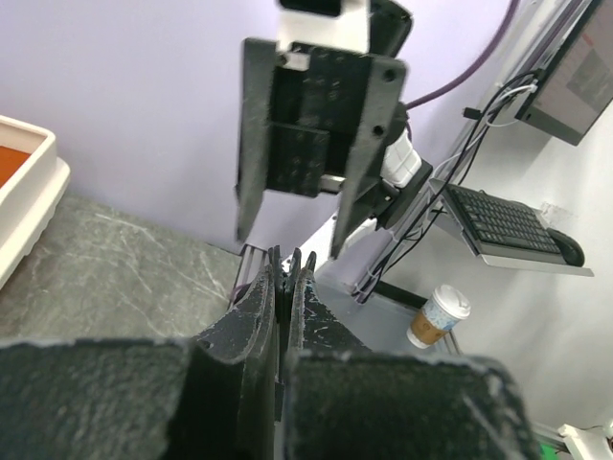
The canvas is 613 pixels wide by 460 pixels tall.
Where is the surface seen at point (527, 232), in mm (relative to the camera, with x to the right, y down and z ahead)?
(441, 0, 739)

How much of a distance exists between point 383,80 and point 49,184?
595mm

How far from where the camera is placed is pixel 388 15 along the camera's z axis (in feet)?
0.906

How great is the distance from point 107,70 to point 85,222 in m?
0.290

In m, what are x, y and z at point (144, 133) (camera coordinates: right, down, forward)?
(-0.324, -0.199, 0.750)

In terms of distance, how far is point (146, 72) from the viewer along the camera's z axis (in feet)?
2.258

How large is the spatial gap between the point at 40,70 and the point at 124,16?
0.198m

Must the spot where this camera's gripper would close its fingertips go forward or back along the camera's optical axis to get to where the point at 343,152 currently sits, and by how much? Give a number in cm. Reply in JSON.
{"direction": "forward", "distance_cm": 10.0}

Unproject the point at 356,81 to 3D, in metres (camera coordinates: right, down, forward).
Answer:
(0.031, -0.091, 0.225)

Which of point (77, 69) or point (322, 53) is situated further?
point (77, 69)

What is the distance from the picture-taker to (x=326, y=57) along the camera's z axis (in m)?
0.222

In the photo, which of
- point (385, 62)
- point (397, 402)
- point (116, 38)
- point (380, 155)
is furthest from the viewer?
point (116, 38)

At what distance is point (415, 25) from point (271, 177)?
54.8 centimetres

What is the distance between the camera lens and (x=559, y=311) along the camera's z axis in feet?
3.553

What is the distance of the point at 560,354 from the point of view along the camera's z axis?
1.165 m

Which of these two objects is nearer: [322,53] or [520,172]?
[322,53]

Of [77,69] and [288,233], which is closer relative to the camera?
[77,69]

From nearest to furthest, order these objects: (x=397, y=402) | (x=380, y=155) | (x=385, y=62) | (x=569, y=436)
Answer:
(x=397, y=402) < (x=385, y=62) < (x=380, y=155) < (x=569, y=436)

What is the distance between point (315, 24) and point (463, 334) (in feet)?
3.597

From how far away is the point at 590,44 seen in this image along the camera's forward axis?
0.532 metres

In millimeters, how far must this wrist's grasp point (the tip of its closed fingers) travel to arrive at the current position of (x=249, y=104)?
119

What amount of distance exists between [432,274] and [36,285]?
888mm

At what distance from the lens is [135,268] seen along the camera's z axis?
0.690 metres

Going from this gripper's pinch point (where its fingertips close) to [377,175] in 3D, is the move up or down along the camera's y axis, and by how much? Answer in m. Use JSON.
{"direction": "up", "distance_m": 0.056}

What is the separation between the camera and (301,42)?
228mm

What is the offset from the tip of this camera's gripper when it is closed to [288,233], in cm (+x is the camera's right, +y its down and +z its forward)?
(-3.3, -1.6, 72.6)

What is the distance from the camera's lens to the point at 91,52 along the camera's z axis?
67.1 cm
